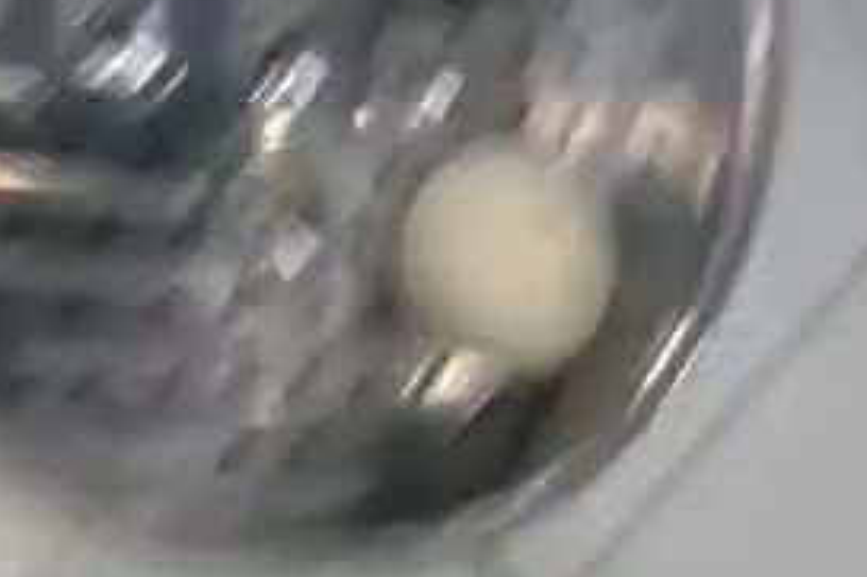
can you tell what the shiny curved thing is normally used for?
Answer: not for sure, since the photo's too blurry, but it might be for holding things.
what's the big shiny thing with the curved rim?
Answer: it looks like a round, reflective container or dish, but it's too blurry to say exactly what it is.
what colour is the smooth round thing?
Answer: it's a pale cream or beige colour.
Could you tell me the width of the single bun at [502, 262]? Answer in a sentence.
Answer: My estimate is 7.3cm.
